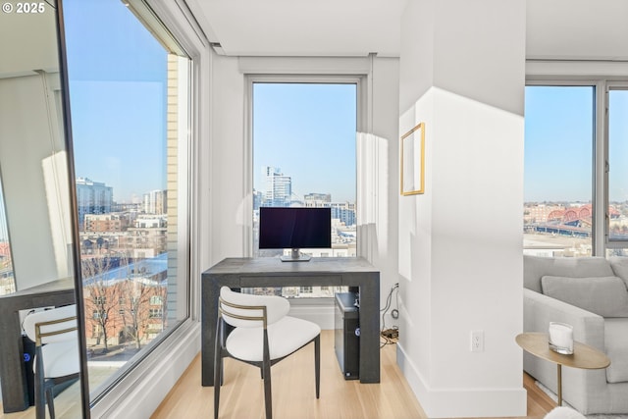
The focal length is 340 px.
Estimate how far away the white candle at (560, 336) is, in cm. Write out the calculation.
Edge pixels: (561, 322), (561, 354)
Real size ≈ 14.3 cm
Size in the image = 354 − 322 = 32 px
Distance = focal length × real size / size in the image = 340 × 14.3 / 32 = 151.9 cm
